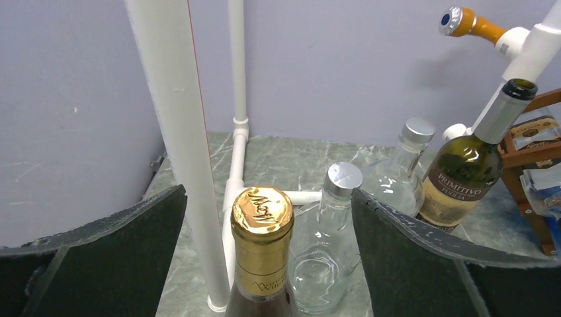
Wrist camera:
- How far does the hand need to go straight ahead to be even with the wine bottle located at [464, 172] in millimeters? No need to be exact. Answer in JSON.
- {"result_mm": 130}
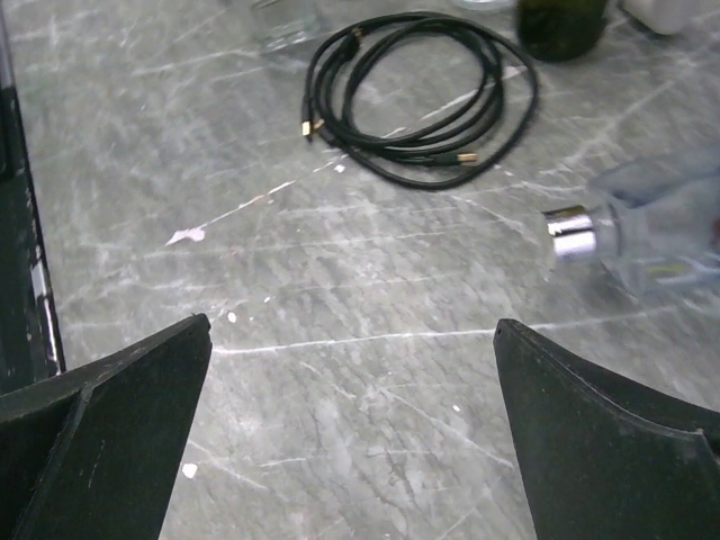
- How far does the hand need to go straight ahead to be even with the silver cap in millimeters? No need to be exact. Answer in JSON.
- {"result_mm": 100}
